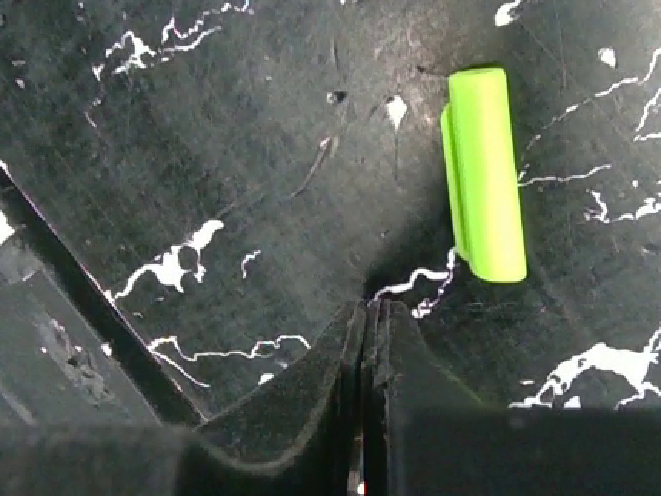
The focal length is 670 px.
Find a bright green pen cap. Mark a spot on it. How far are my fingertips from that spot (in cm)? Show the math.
Where the fingertips would meet: pixel (368, 314), depth ≈ 14.9 cm
Bright green pen cap: pixel (484, 174), depth ≈ 12.9 cm
Ahead = object depth - fingertip depth = 12.9 - 14.9 = -2.0 cm
Right of the fingertips ≈ 2.4 cm
Down from the fingertips ≈ -2.9 cm
Distance = sqrt(ahead^2 + right^2 + down^2) = sqrt((-2.0)^2 + 2.4^2 + (-2.9)^2) = 4.3 cm
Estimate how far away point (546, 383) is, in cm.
15.3
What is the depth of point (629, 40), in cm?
12.3
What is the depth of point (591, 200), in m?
0.135
